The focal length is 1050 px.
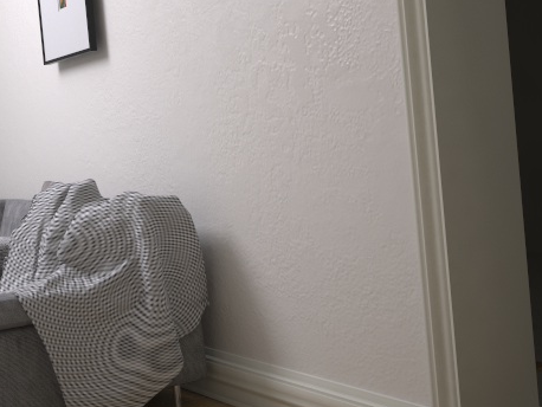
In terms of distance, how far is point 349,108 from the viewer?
116 inches

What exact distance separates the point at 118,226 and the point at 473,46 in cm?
141

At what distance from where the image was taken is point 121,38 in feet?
13.7

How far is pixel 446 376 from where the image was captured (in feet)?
8.87

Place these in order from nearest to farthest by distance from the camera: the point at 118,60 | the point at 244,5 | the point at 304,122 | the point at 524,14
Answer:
the point at 304,122
the point at 244,5
the point at 118,60
the point at 524,14

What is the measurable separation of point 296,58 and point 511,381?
3.65 ft

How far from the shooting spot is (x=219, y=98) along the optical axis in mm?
3558

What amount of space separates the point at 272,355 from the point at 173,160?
88cm

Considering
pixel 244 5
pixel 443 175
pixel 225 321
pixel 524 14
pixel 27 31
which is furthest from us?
pixel 524 14

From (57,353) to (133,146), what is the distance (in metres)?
1.14

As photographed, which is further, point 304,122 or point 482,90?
point 304,122

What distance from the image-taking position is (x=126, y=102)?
421cm

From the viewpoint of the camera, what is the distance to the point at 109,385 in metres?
3.37

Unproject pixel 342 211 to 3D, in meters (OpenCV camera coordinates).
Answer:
(0.20, 0.02, 3.02)

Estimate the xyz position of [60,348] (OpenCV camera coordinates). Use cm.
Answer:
(-67, 46, 332)

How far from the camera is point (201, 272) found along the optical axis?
3656 mm

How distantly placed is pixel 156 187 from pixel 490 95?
1.69 metres

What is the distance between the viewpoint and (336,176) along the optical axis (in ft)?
9.92

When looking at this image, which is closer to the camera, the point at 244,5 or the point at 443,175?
the point at 443,175

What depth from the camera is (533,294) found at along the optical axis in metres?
5.45

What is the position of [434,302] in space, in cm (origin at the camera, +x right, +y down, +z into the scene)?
(42, 25, 269)

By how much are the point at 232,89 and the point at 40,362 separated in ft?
3.56

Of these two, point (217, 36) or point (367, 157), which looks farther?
point (217, 36)
